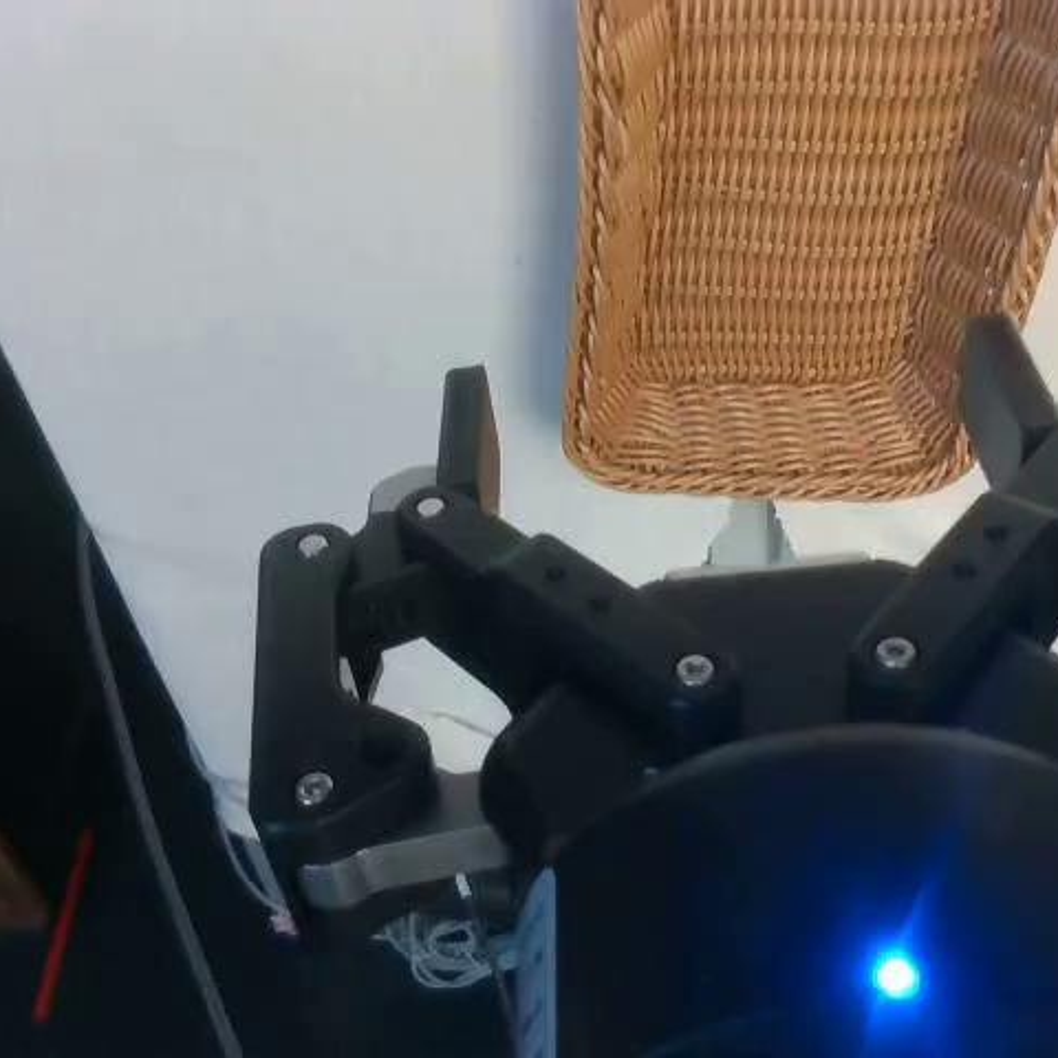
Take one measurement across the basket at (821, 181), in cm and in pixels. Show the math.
Physical span ≈ 18.8 cm
Edges: (581, 235), (1045, 252)
Apparent span = √((1045 - 581)² + (252 - 235)²) = 464 px
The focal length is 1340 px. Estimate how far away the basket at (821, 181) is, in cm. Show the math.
Depth = focal length × physical span / apparent span = 1340 × 18.8 / 464 = 54.3 cm
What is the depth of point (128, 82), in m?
0.561
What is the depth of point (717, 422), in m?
0.644
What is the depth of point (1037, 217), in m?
0.531
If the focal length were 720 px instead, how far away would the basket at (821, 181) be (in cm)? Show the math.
Depth = focal length × physical span / apparent span = 720 × 18.8 / 464 = 29.2 cm
